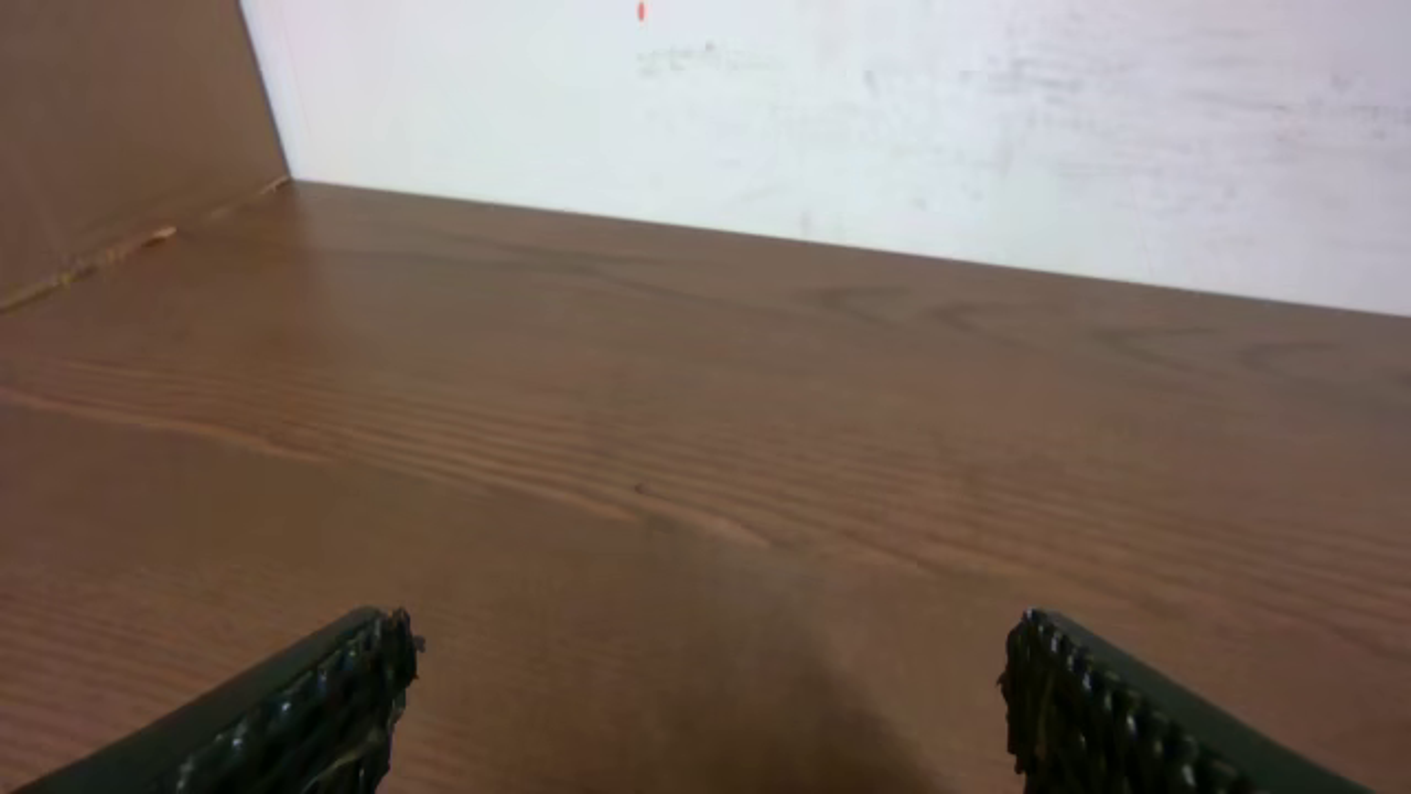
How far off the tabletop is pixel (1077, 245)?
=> Measured up from the tabletop, pixel (1077, 245) is at 1.1 inches.
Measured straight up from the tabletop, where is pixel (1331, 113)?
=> Pixel (1331, 113) is 5.5 inches above the tabletop.
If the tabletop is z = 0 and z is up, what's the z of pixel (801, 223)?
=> Pixel (801, 223) is 0.6 inches above the tabletop.
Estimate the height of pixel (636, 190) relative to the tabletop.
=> Relative to the tabletop, the height of pixel (636, 190) is 1.1 inches.
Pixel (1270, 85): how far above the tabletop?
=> Measured up from the tabletop, pixel (1270, 85) is at 6.0 inches.
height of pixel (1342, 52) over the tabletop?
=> Relative to the tabletop, the height of pixel (1342, 52) is 6.9 inches.
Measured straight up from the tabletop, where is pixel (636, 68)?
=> Pixel (636, 68) is 4.9 inches above the tabletop.
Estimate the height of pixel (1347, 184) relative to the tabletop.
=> Pixel (1347, 184) is 3.7 inches above the tabletop.
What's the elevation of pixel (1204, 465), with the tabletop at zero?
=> Pixel (1204, 465) is 0.0 inches above the tabletop.
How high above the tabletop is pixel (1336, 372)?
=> Relative to the tabletop, the height of pixel (1336, 372) is 0.0 inches.
